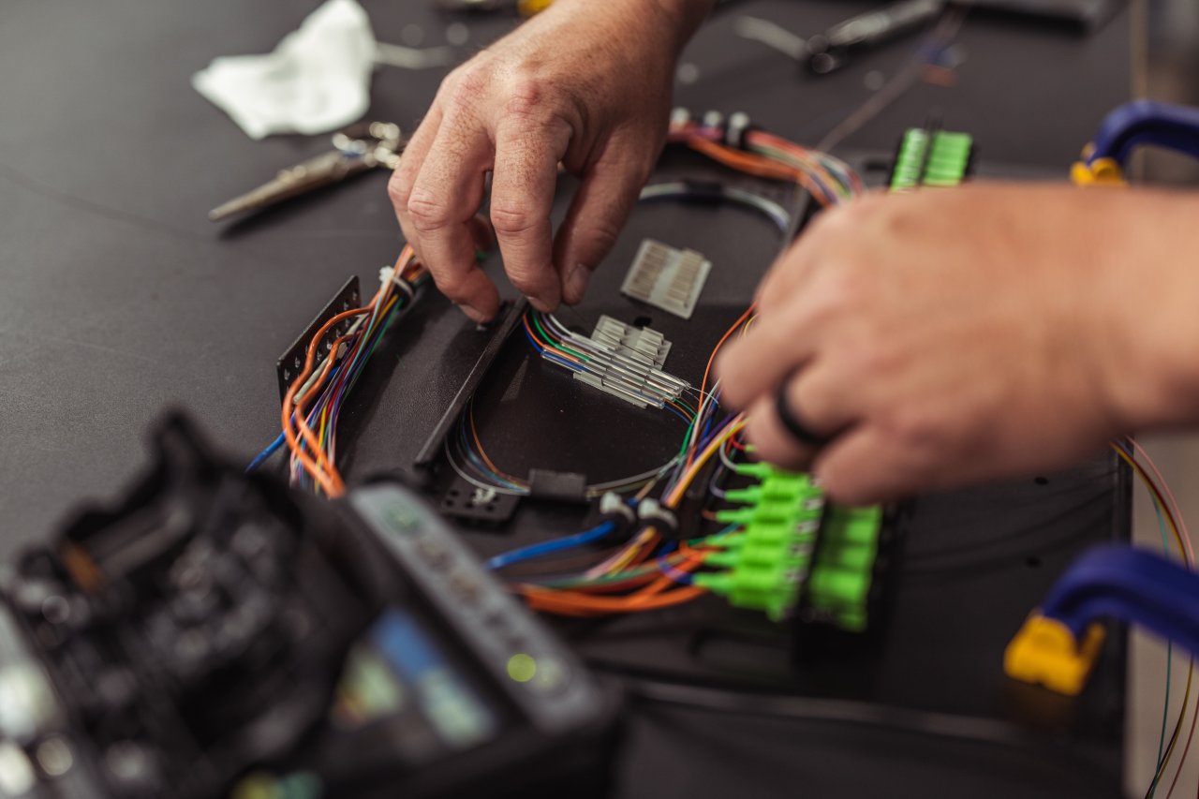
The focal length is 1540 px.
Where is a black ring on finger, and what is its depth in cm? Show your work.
Location: (794, 419)
Edge pixels: (778, 384), (814, 449)
Apparent size = √((814 − 778)² + (449 − 384)²) = 74 px
Actual size ≈ 2.1 cm
Depth = focal length × actual size / apparent size = 1540 × 2.1 / 74 = 43.7 cm
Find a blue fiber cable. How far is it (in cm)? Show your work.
Location: (551, 546)
Edge pixels: (486, 565), (615, 526)
Apparent size = √((615 − 486)² + (565 − 526)²) = 135 px
Actual size ≈ 4.4 cm
Depth = focal length × actual size / apparent size = 1540 × 4.4 / 135 = 50.2 cm
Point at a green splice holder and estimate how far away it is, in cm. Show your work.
Location: (795, 552)
Edge pixels: (716, 516), (869, 584)
Apparent size = √((869 − 716)² + (584 − 516)²) = 167 px
Actual size ≈ 5.2 cm
Depth = focal length × actual size / apparent size = 1540 × 5.2 / 167 = 48.0 cm
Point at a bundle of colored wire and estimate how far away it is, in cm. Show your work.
Location: (337, 379)
Edge pixels: (291, 480), (405, 247)
Apparent size = √((405 − 291)² + (480 − 247)²) = 259 px
Actual size ≈ 9.4 cm
Depth = focal length × actual size / apparent size = 1540 × 9.4 / 259 = 55.9 cm
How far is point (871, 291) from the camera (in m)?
0.433
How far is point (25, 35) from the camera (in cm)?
82.3
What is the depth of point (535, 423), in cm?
55.5
